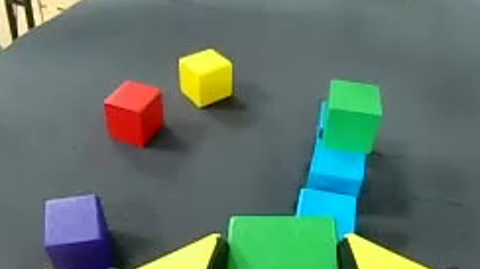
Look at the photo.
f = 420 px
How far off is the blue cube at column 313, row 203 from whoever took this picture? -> 8.1 in.
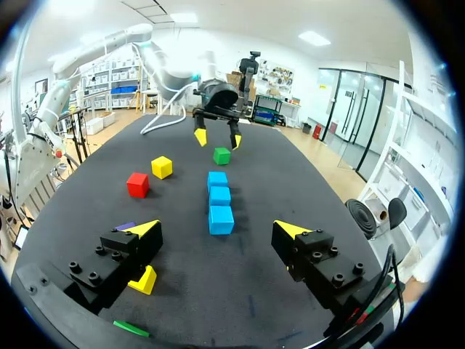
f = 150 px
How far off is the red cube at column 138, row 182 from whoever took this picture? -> 8.7 in.
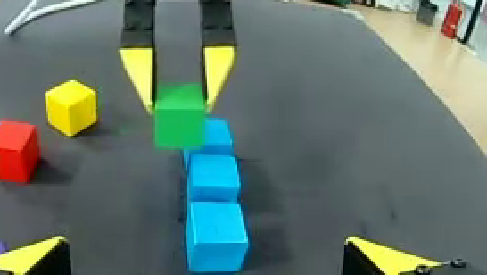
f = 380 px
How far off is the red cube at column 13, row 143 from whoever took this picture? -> 8.7 in.
